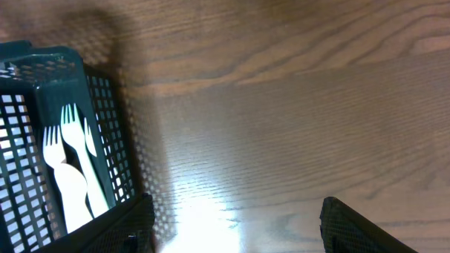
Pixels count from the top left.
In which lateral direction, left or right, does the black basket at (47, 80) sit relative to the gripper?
The answer is left.
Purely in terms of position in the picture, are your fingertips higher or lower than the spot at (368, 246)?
In the picture, the fingertips appear higher than the spot at (368, 246).
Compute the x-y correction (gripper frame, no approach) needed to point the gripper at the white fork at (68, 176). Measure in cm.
You'd move 20.9 cm to the left and 11.1 cm down.
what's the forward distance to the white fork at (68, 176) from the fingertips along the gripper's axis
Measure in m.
0.170 m from the fingertips.
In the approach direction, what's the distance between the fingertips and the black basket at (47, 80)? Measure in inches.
About 8.3 in, forward only.
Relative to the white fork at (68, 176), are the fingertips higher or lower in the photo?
In the photo, the fingertips appear lower than the white fork at (68, 176).
